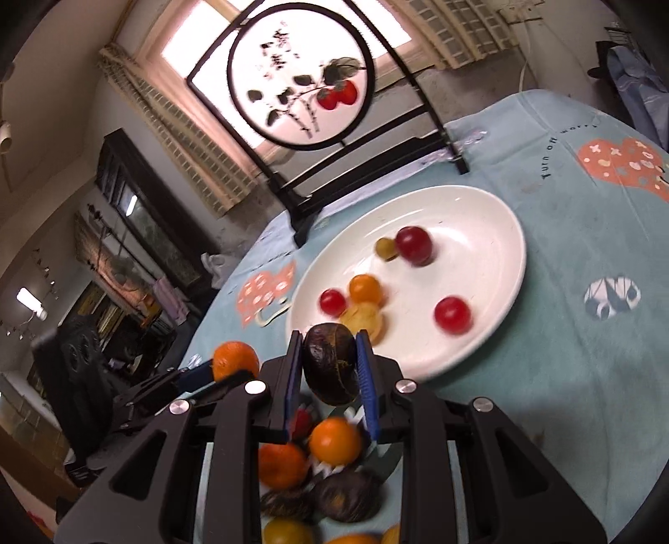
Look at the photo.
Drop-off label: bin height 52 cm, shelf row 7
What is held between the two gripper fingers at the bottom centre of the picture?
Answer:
It is a dark brown, oval, shiny fruit.
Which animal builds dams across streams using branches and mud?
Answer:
A beaver
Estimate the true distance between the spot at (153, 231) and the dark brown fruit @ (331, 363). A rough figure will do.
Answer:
185 cm
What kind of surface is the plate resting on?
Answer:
A table with a patterned cloth
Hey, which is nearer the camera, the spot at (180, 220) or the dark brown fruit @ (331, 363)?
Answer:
the dark brown fruit @ (331, 363)
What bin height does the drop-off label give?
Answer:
52 cm
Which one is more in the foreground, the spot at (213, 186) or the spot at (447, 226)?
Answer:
the spot at (447, 226)
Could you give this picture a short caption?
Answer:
Robot gripper holding a dark fruit
